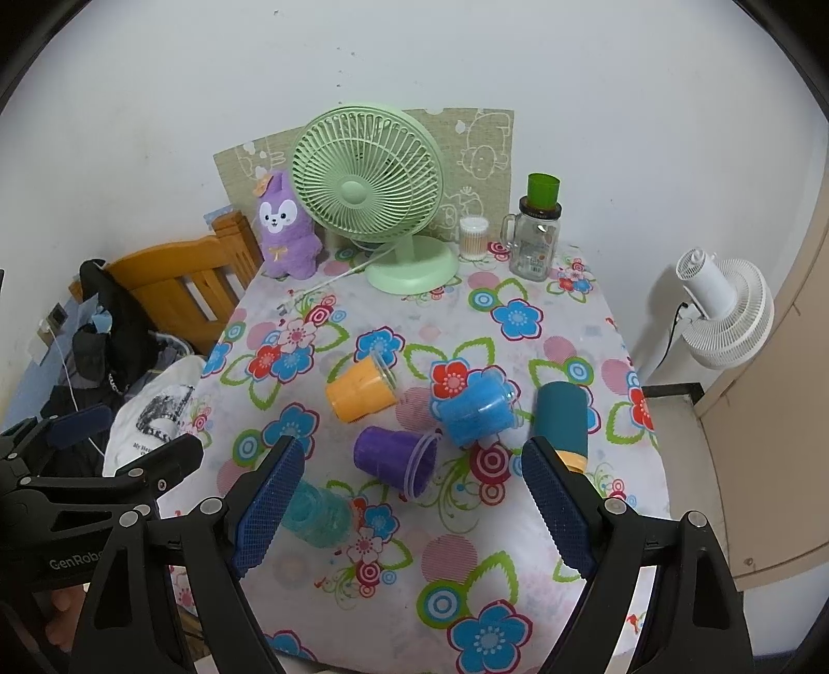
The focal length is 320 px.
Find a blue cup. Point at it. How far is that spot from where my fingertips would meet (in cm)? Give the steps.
Where the fingertips would meet: pixel (414, 443), depth ≈ 12.9 cm
Blue cup: pixel (482, 410), depth ≈ 33.4 cm
Forward = object depth − fingertip depth = 33.4 − 12.9 = 20.5 cm
Right of the fingertips ≈ 7.4 cm
Down from the fingertips ≈ 2.3 cm
Straight-line distance = √(forward² + right² + down²) = √(20.5² + 7.4² + 2.3²) = 21.9 cm
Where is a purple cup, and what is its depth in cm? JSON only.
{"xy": [401, 459], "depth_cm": 29.8}
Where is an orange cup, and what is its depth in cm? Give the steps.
Pixel: (367, 389)
Edge pixels: (335, 412), (391, 372)
Size in the image = √((391 − 335)² + (412 − 372)²) = 69 px
Actual size ≈ 8.3 cm
Depth = focal length × actual size / size in the image = 320 × 8.3 / 69 = 38.5 cm
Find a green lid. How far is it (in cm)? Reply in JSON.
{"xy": [542, 188], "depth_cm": 41.9}
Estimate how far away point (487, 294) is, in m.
0.534
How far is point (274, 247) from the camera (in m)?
0.566
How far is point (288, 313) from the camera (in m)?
0.558
